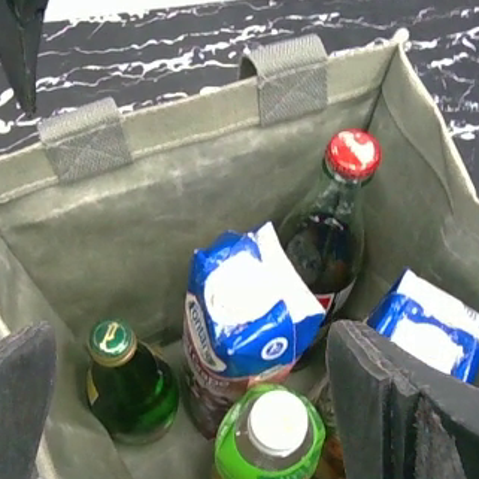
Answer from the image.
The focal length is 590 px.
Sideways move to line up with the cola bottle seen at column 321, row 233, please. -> My estimate is 2.7 inches right.
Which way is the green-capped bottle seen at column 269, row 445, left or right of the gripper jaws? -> Easy: right.
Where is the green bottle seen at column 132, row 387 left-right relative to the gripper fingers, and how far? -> Around 2.1 inches left.
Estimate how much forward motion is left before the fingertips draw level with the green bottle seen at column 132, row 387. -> 4.2 inches or so.
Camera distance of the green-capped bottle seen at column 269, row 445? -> The camera is 11.6 inches from the green-capped bottle seen at column 269, row 445.
